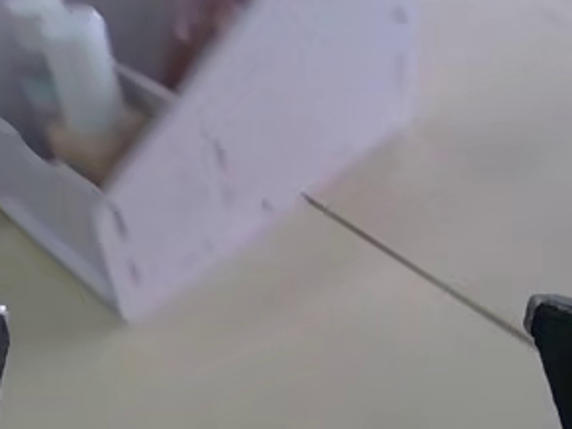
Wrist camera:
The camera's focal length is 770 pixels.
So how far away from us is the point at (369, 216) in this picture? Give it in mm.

It's 378 mm away.

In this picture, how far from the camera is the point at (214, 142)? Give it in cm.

Somewhere near 31.1 cm.

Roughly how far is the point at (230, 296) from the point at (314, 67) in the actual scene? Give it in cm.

roughly 10.5 cm

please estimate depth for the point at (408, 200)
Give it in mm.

That's 385 mm.

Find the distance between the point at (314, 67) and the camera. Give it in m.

It's 0.336 m away.

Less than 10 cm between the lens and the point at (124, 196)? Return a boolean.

False

